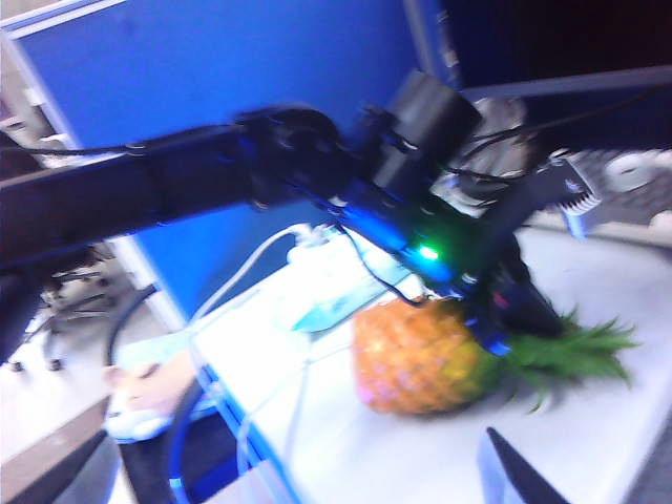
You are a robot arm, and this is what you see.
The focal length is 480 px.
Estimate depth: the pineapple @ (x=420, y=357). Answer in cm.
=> The camera sees the pineapple @ (x=420, y=357) at a depth of 40.2 cm.
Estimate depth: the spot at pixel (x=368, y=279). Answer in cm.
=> The camera sees the spot at pixel (x=368, y=279) at a depth of 61.5 cm.
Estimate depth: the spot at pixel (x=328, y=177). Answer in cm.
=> The camera sees the spot at pixel (x=328, y=177) at a depth of 30.6 cm.
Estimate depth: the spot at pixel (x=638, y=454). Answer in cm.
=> The camera sees the spot at pixel (x=638, y=454) at a depth of 33.7 cm.
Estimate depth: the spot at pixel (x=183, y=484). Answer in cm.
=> The camera sees the spot at pixel (x=183, y=484) at a depth of 83.1 cm.
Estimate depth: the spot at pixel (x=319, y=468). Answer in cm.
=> The camera sees the spot at pixel (x=319, y=468) at a depth of 42.7 cm.
